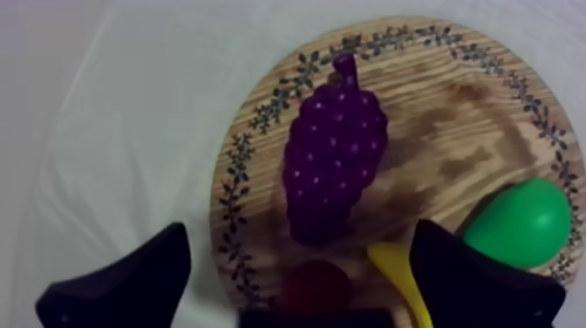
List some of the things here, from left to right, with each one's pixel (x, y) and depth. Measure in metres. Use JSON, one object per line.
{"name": "dark red ball", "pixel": [313, 286], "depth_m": 0.224}
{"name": "purple grape bunch", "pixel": [337, 143], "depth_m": 0.216}
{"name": "yellow banana", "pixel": [391, 259], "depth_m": 0.226}
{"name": "round wooden board", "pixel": [469, 119], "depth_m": 0.245}
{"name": "green toy pear", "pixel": [528, 223], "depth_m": 0.180}

